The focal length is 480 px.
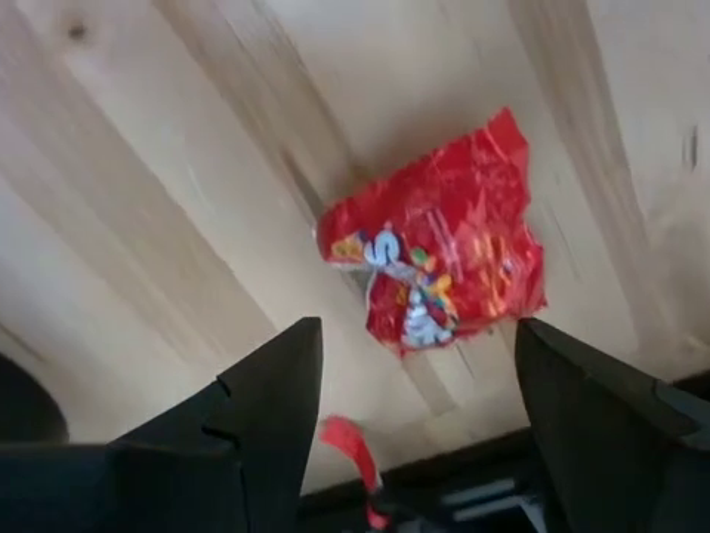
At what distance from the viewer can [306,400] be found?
9.2 centimetres

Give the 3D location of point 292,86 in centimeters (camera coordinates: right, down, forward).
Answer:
(-1.8, -5.1, 13.9)

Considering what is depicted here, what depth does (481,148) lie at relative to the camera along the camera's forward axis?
0.127 m

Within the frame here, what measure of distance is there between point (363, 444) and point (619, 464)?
6.57 inches

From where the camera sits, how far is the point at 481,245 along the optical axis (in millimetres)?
138

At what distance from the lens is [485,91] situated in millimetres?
136

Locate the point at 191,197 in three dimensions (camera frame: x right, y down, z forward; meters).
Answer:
(-0.053, -0.022, 0.161)

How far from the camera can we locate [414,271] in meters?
0.139

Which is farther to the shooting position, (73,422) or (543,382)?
(73,422)

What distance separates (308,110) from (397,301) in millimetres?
64

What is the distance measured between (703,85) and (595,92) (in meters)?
0.030

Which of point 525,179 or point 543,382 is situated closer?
point 543,382

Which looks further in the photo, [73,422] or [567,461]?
[73,422]

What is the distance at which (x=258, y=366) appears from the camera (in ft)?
0.271

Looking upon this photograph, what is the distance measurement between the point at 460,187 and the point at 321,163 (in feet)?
0.148

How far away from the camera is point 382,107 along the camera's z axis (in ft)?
0.460

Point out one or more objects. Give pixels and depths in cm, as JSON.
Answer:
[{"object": "red candy packet", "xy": [432, 259], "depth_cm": 13.6}]

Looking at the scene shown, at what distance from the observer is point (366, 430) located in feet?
0.715
